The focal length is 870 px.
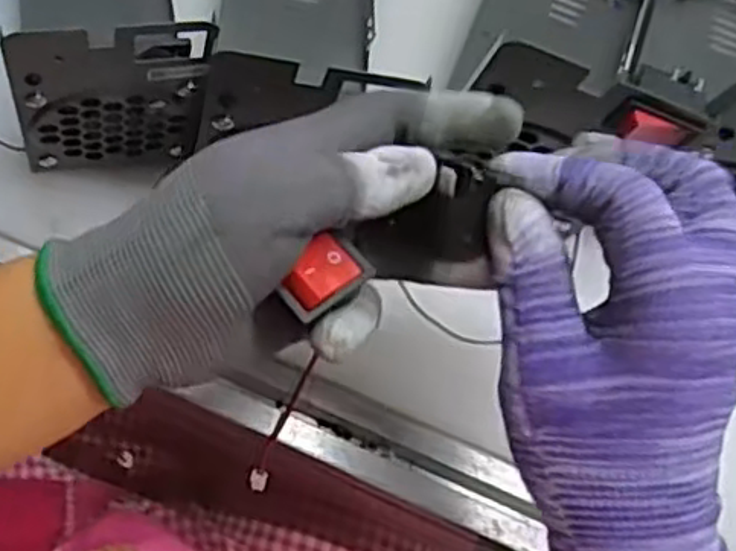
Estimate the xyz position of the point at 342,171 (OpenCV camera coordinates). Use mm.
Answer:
(-10, -34, 284)

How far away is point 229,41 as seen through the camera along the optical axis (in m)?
0.509

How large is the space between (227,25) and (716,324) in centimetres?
32.9

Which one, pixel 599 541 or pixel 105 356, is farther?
pixel 599 541

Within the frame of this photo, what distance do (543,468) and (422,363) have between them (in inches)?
7.43

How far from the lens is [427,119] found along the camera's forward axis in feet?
1.053

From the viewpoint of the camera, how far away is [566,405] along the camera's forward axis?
302 millimetres

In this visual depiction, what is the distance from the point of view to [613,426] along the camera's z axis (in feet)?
0.984

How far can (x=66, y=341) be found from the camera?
276mm

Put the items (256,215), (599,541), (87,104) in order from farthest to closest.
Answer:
1. (87,104)
2. (599,541)
3. (256,215)

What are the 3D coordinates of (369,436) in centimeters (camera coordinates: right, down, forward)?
(-0.4, 8.2, 47.5)

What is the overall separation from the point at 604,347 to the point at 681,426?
0.100ft

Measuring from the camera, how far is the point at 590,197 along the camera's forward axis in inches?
12.07

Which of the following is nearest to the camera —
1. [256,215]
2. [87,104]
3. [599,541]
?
[256,215]

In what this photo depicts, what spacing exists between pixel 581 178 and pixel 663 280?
0.041m

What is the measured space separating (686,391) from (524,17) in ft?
1.075

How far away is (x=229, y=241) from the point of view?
26.7 centimetres

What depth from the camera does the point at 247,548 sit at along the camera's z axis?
20.86 inches

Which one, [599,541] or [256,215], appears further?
[599,541]

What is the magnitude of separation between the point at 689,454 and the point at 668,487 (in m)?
0.012

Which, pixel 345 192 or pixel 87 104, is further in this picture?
pixel 87 104

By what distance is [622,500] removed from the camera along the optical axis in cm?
30.8

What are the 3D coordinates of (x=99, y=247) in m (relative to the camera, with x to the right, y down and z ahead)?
(-0.089, -0.009, 0.277)
